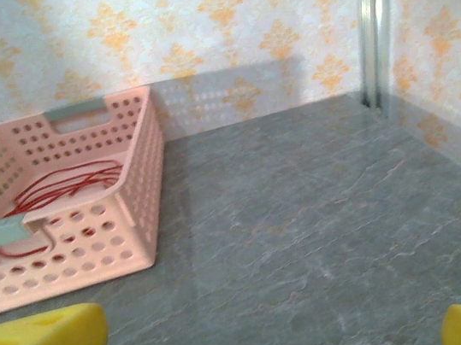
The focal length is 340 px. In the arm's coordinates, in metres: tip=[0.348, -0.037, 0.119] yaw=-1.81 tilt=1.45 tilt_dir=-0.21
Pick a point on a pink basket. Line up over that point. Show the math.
Pink basket: at (96, 232)
Where the gripper would land: below the image
Gap right in the image ≈ -0.140 m
Gap up in the image ≈ 0.126 m
Image right, in the arm's axes = (cos(yaw), sin(yaw)) = (cos(-1.81), sin(-1.81)) = (-0.237, -0.972)
Image up, in the arm's axes = (-sin(yaw), cos(yaw)) = (0.972, -0.237)
Move = gap right * image right + gap up * image up = -0.140 * (-0.237, -0.972) + 0.126 * (0.972, -0.237) = (0.156, 0.106) m
Goal = tip + move = (0.348, -0.037) + (0.156, 0.106) = (0.504, 0.069) m
Distance to move = sqrt(0.156^2 + 0.106^2) = 0.189 m
Lined up before moving (within 0.02 m)? 0.189 >= 0.02, so no
